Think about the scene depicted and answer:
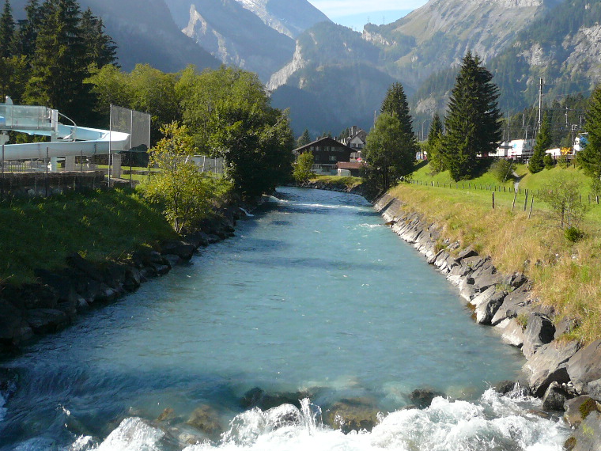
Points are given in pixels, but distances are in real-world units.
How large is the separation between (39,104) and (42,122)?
85.5ft

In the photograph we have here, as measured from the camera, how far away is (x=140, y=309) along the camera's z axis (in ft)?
76.3

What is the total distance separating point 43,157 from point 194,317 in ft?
57.6

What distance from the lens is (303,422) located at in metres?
13.8

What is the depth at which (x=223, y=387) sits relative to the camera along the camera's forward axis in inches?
610

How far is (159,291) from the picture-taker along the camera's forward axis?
26.3 meters

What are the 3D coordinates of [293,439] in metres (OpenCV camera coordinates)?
(-0.12, 4.52, 13.22)

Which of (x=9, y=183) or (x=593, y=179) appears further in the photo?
(x=593, y=179)

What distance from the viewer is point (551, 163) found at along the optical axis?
7294 centimetres

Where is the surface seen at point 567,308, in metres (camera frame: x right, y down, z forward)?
(8.07, 2.52, 18.18)

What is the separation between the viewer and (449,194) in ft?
180

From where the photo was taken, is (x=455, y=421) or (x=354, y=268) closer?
(x=455, y=421)

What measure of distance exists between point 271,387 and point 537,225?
1698 cm

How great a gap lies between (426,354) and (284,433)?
634cm

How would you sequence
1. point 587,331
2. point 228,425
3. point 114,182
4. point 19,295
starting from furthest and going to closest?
1. point 114,182
2. point 19,295
3. point 587,331
4. point 228,425

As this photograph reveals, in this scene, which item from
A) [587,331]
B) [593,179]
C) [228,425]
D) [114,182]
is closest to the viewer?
[228,425]

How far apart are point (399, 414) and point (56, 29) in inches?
2259

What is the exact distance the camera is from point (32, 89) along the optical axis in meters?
59.7

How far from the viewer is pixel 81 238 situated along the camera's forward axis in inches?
1067

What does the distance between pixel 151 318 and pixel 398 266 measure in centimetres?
1543

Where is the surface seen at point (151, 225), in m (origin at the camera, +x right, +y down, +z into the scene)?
(-8.14, -0.01, 34.43)

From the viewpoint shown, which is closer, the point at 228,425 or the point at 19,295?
the point at 228,425

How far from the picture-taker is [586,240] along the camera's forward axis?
22.4m
